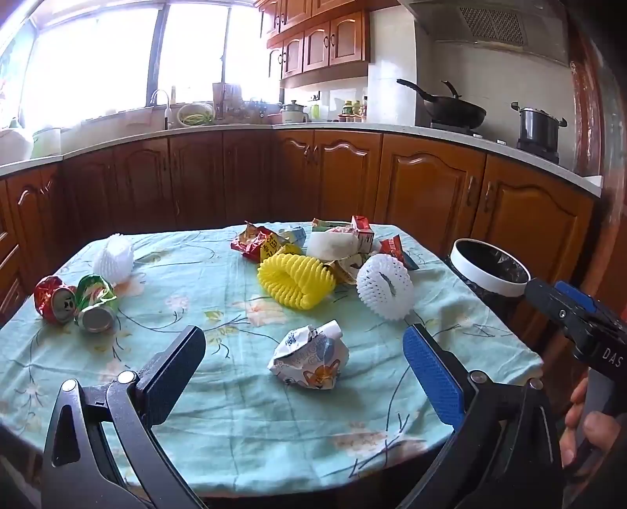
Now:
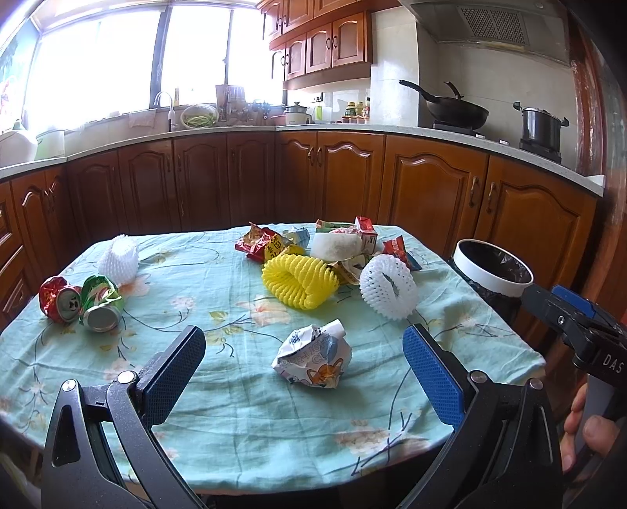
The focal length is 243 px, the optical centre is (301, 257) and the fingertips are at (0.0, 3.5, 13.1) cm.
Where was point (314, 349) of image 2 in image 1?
[311, 350]
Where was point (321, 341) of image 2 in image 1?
[317, 342]
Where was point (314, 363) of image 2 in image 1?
[311, 364]
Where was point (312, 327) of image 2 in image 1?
[308, 328]
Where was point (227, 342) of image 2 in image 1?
[222, 343]
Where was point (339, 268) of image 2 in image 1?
[336, 267]
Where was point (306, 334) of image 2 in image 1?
[302, 335]
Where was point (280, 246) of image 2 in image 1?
[276, 245]
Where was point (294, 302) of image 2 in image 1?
[291, 301]
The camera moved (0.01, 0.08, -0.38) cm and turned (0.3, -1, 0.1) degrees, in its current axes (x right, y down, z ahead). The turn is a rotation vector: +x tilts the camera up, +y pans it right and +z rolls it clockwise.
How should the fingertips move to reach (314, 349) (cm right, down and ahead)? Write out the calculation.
In image 1: (311, 350)
Lens distortion: small
Corrected for the turn = (311, 350) rotated by (-0.3, 1, -0.1) degrees = (315, 352)
Parallax in y = 352 - 349 = 3 px, too small to triangulate
Depth: about 19.9 cm
Right of the camera: about 1.1 cm
Down from the camera: about 8.0 cm
From the fingertips = (right, down, depth) - fingertips = (1.1, 8.0, 19.9) - (0.0, 3.5, 13.1) = (1.1, 4.5, 6.8) cm
Between the fingers? no
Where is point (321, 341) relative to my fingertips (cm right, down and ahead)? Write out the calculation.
In image 1: (317, 342)
Lens distortion: small
Corrected for the turn = (317, 342) rotated by (-0.3, 1, -0.1) degrees = (321, 344)
Parallax in y = 344 - 341 = 3 px, too small to triangulate
Depth: about 20.0 cm
Right of the camera: about 1.7 cm
Down from the camera: about 7.3 cm
From the fingertips = (right, down, depth) - fingertips = (1.7, 7.3, 20.0) - (0.0, 3.5, 13.1) = (1.7, 3.8, 6.9) cm
Between the fingers? no
